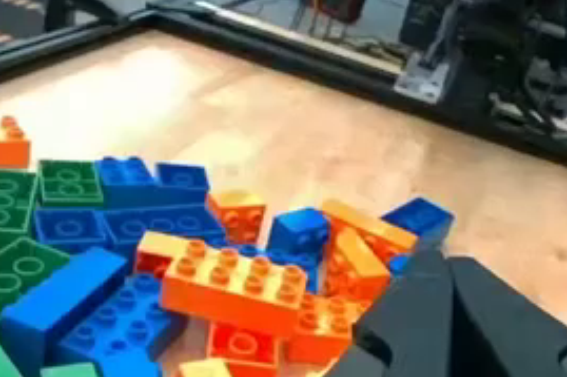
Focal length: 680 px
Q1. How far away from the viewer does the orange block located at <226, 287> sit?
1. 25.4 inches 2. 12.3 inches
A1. 2.

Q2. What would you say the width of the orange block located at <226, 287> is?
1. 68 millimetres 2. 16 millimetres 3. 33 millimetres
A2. 3.

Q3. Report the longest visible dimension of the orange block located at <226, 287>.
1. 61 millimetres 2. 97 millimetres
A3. 1.

